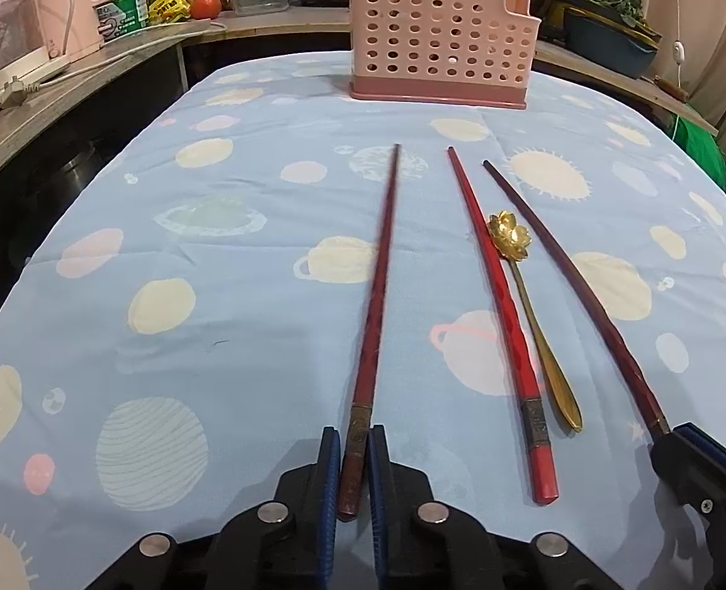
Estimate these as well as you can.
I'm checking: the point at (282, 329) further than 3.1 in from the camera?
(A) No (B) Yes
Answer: B
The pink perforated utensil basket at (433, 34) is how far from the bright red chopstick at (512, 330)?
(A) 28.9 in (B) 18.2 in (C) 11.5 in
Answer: C
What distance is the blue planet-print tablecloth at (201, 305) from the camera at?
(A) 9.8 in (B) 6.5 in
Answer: B
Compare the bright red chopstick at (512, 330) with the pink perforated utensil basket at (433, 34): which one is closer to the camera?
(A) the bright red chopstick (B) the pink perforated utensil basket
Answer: A
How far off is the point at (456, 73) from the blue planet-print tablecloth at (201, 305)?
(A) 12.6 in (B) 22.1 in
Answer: A
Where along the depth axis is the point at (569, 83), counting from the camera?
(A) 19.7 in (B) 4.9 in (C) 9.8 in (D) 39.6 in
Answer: A
